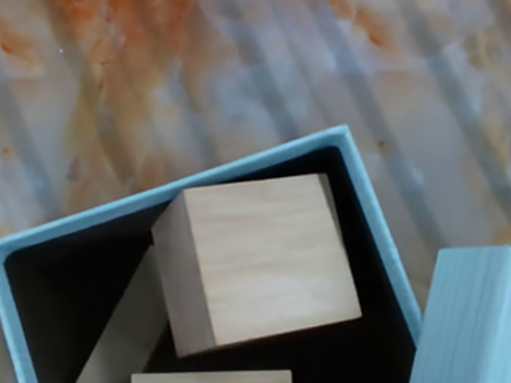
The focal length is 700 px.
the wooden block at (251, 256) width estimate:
76mm.
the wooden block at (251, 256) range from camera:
261mm.
